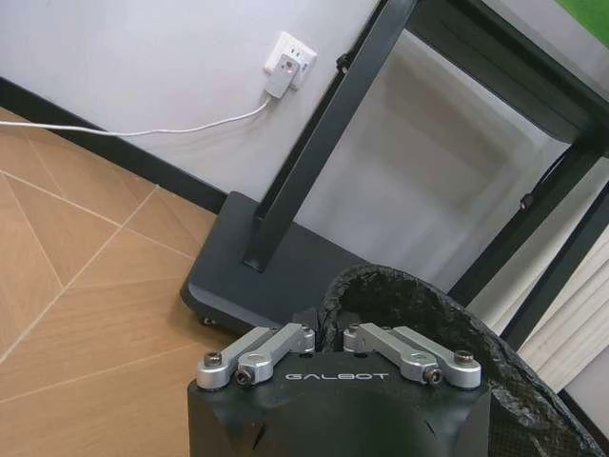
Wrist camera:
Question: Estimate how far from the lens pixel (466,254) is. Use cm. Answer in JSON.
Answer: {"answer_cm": 103.1}

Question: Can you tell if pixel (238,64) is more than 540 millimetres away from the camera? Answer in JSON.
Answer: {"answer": true}

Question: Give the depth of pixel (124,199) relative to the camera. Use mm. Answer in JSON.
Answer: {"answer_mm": 763}

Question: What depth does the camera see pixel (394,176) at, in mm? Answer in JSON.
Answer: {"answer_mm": 924}

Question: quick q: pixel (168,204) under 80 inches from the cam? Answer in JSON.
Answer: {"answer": true}

